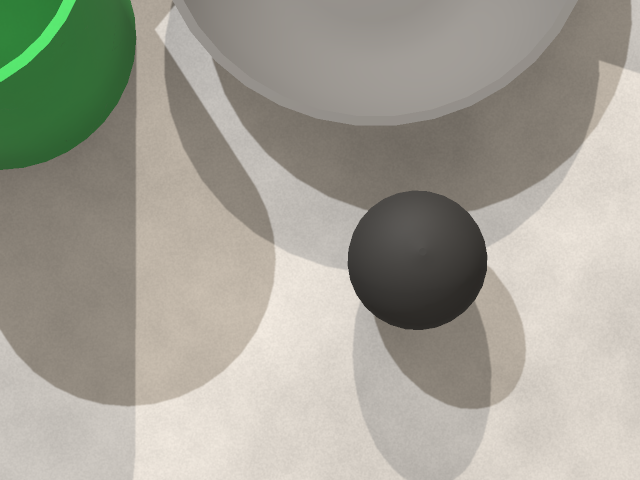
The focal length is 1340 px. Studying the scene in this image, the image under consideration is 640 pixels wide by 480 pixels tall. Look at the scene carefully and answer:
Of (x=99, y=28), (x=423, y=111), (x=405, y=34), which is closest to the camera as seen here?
(x=99, y=28)

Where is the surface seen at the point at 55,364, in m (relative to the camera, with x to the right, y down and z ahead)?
(-0.085, 0.040, 0.429)

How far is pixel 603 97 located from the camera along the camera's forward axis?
441mm

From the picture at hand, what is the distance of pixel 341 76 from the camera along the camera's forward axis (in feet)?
1.411

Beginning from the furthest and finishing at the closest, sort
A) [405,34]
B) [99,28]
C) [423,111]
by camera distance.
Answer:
1. [405,34]
2. [423,111]
3. [99,28]

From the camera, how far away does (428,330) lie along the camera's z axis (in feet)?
1.413

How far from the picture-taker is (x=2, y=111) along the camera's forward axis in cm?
36.8

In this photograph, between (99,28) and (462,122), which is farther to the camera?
(462,122)

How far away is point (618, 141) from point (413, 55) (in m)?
0.073

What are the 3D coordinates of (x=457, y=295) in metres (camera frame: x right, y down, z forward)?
(0.041, 0.016, 0.397)

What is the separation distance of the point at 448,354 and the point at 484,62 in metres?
0.094

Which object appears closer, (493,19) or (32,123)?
(32,123)

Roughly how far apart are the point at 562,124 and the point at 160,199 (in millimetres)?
134

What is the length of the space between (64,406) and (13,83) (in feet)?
0.395

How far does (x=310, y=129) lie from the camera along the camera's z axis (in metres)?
0.439

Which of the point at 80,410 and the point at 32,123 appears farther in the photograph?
the point at 80,410

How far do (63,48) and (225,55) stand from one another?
0.218 ft

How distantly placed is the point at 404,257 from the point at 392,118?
0.150ft

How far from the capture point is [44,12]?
440 millimetres

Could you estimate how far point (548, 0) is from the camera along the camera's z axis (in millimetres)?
422

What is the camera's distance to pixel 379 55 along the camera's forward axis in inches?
17.20

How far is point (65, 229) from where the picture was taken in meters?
0.434

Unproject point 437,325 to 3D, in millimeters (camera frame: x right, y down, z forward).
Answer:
(36, 26, 406)
